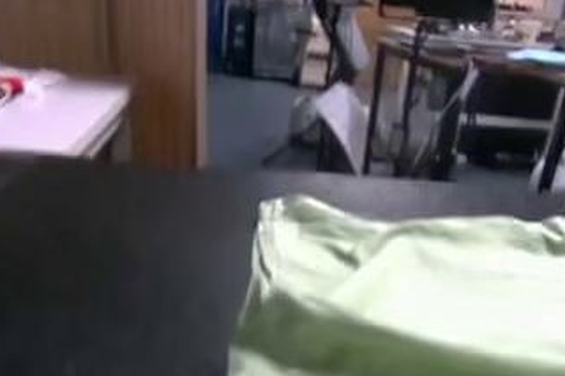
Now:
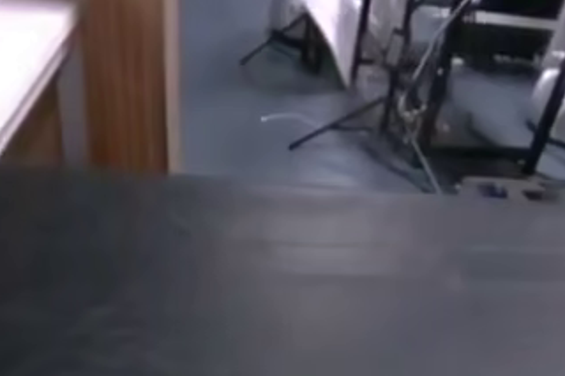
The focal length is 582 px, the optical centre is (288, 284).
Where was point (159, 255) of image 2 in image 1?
[192, 198]
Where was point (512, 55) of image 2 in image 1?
[513, 152]
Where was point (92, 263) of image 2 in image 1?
[150, 200]
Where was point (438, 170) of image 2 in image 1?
hidden
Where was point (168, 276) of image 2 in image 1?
[197, 207]
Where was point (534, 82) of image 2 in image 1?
[531, 171]
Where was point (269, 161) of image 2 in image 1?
hidden
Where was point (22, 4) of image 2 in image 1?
[91, 86]
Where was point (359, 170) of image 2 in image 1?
hidden
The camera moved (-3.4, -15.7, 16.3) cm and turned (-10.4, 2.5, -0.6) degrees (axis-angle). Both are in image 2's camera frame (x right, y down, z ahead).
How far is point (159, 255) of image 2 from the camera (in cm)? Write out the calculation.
In image 1: (192, 198)
Lens distortion: small
With the camera's turn undone = (192, 198) rotated by (10.4, -2.5, 0.6) degrees = (162, 83)
Parallax in y = 83 - 255 = -172 px
Pixels from centre = 83 - 284 = -201 px
Depth = (focal length * move down - pixels from centre * move ahead) / parallax = (582 * (-15.7) - (-201) * 16.3) / (-172) = (-9137.4 - (-3276.3)) / (-172) = -5861.1 / (-172) = 34.1 cm
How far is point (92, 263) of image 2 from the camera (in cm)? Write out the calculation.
In image 1: (150, 200)
Lens distortion: small
With the camera's turn undone = (150, 200) rotated by (10.4, -2.5, 0.6) degrees = (117, 85)
Parallax in y = 85 - 263 = -178 px
Pixels from centre = 85 - 284 = -199 px
Depth = (focal length * move down - pixels from centre * move ahead) / parallax = (582 * (-15.7) - (-199) * 16.3) / (-178) = (-9137.4 - (-3243.7)) / (-178) = -5893.7 / (-178) = 33.1 cm
